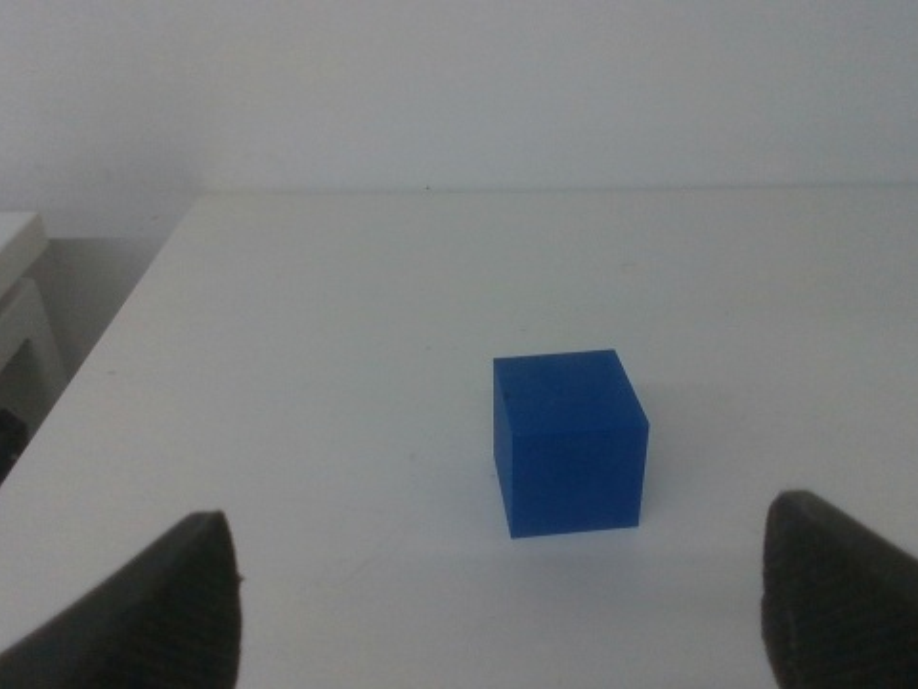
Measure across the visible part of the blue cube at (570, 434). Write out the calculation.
True size ~ 6.9 cm
Edge pixels: (564, 353), (578, 530)
Size in the image = sqrt((578 - 564)**2 + (530 - 353)**2) = 178 px
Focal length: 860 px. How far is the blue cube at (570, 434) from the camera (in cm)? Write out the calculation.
Distance = focal length * true size / size in the image = 860 * 6.9 / 178 = 33.3 cm
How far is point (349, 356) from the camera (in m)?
0.453
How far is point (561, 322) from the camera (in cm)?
48.0
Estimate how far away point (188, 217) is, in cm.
61.9
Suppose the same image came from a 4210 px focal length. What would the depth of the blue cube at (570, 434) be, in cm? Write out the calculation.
Distance = focal length * true size / size in the image = 4210 * 6.9 / 178 = 163.2 cm
